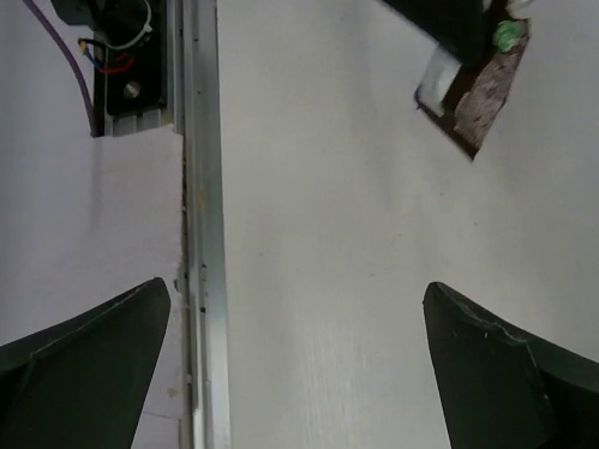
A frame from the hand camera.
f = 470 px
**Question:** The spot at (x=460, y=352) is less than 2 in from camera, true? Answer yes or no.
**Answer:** no

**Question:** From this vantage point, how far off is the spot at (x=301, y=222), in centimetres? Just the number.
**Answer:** 42.4

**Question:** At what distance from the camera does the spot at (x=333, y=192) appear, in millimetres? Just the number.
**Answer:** 422

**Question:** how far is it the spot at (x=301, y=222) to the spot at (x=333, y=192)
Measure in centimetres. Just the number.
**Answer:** 3.9

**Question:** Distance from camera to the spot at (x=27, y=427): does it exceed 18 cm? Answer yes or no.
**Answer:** no

